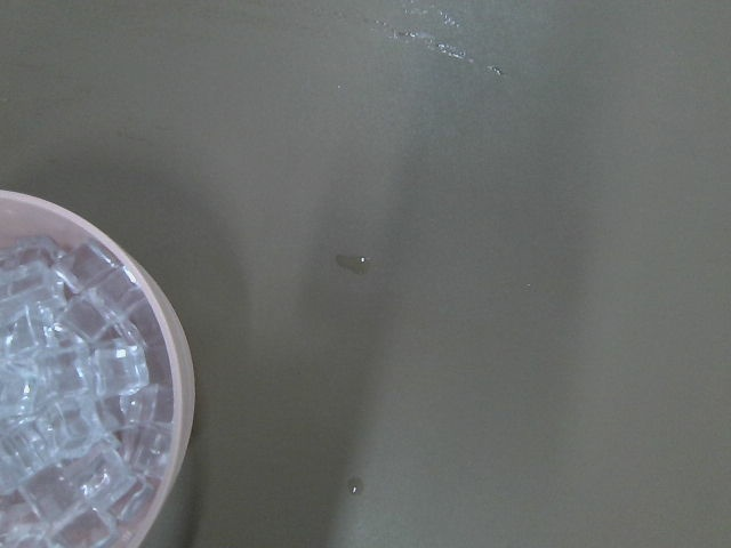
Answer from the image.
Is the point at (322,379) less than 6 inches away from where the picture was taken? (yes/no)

no

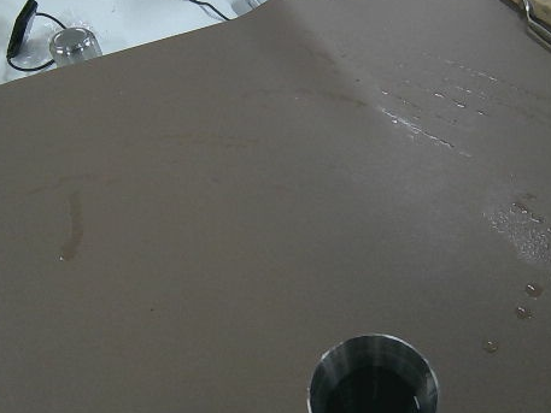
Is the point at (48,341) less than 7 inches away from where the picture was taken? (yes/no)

no

